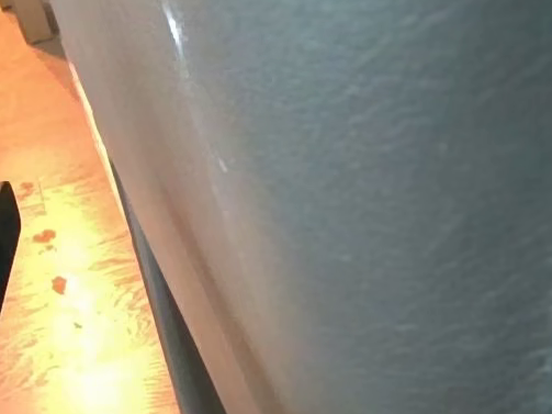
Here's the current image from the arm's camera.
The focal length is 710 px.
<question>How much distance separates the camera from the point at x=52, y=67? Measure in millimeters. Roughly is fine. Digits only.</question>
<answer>1604</answer>
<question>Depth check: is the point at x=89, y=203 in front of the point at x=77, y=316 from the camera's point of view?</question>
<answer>no</answer>
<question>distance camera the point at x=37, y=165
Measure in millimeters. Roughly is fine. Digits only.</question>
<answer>1308</answer>
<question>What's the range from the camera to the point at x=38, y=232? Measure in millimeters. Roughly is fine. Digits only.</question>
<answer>1155</answer>
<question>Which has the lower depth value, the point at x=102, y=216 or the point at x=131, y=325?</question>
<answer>point at x=131, y=325</answer>
